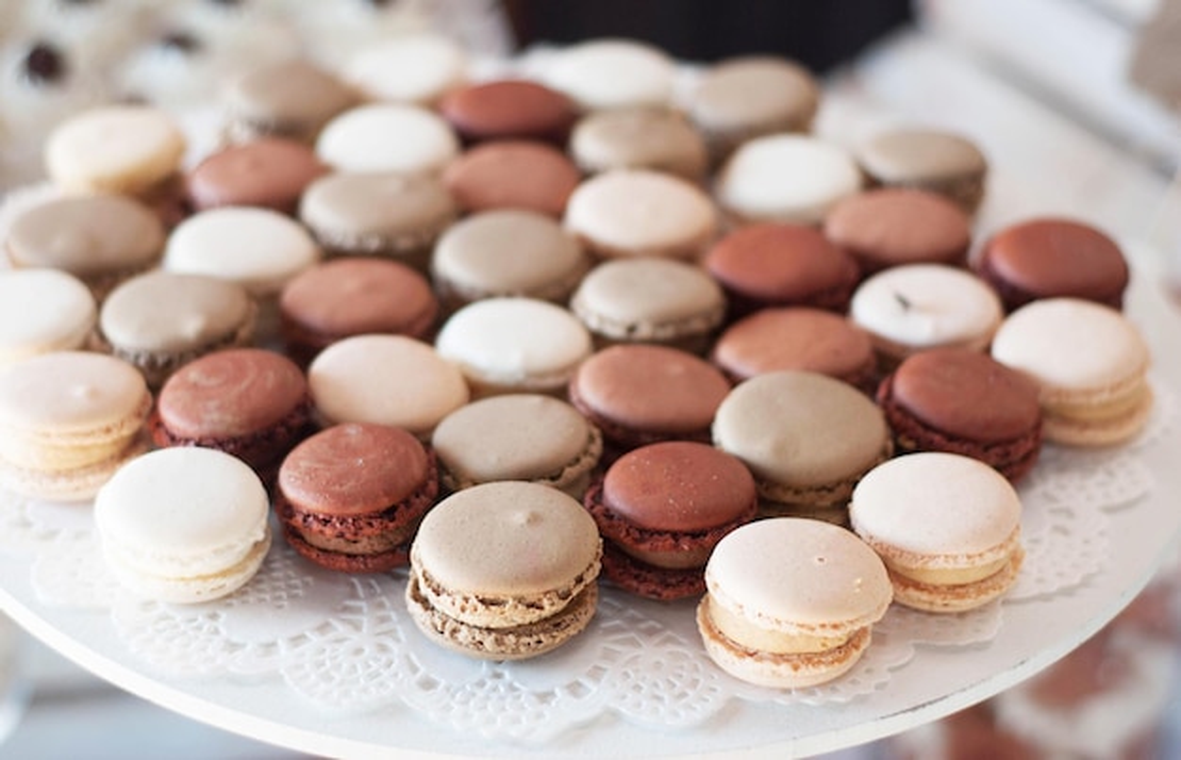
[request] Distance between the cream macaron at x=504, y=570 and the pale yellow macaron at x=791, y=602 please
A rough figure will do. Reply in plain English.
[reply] Measured in 3D, the distance from the cream macaron at x=504, y=570 to the pale yellow macaron at x=791, y=602 is 0.07 m.
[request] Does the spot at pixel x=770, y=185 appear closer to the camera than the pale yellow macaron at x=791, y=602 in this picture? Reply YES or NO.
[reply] NO
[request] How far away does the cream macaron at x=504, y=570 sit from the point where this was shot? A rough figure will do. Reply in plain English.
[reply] Relative to the camera, the cream macaron at x=504, y=570 sits at a depth of 0.50 m.
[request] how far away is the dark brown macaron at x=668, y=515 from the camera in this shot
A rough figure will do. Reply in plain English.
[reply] The dark brown macaron at x=668, y=515 appears at a camera distance of 0.52 m.
